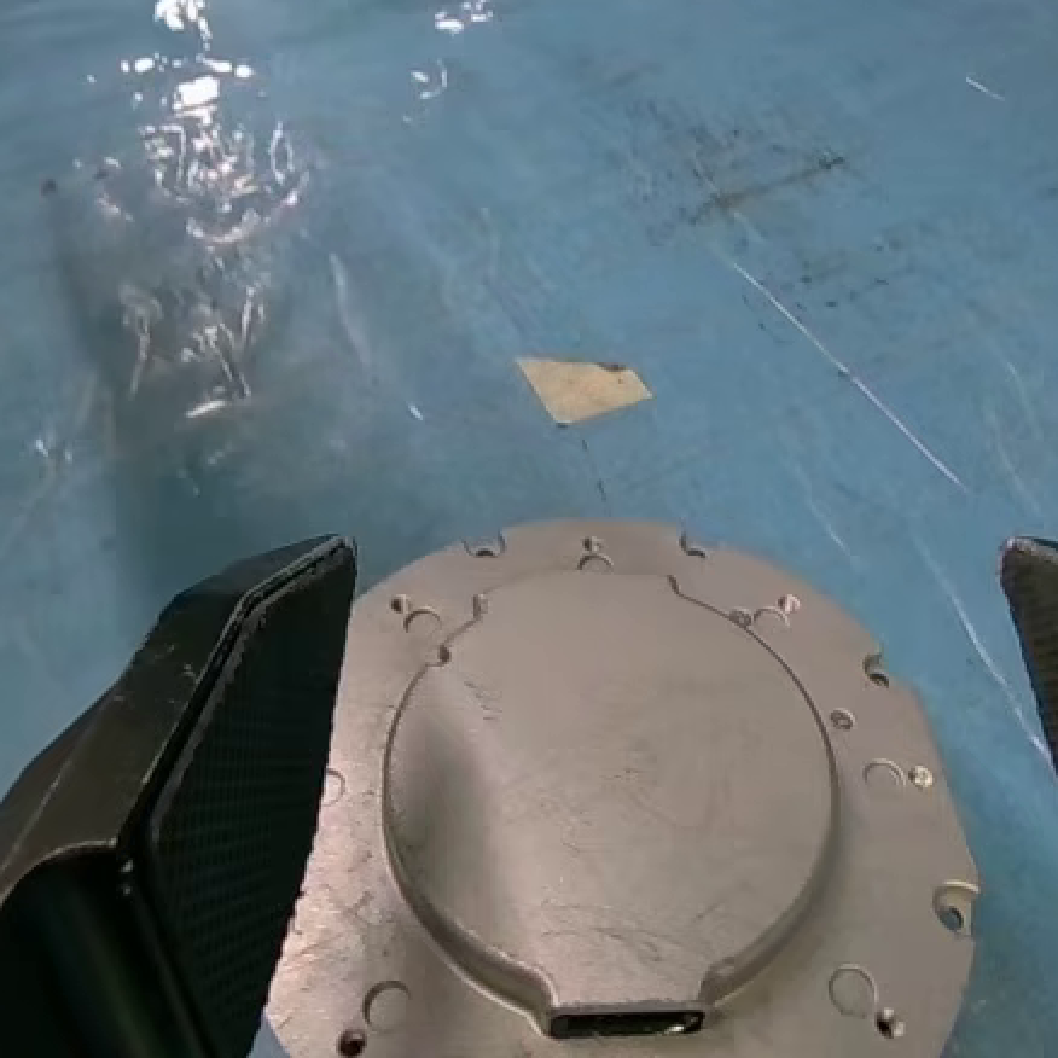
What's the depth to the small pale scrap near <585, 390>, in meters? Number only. 0.240
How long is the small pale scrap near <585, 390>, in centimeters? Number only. 2.9
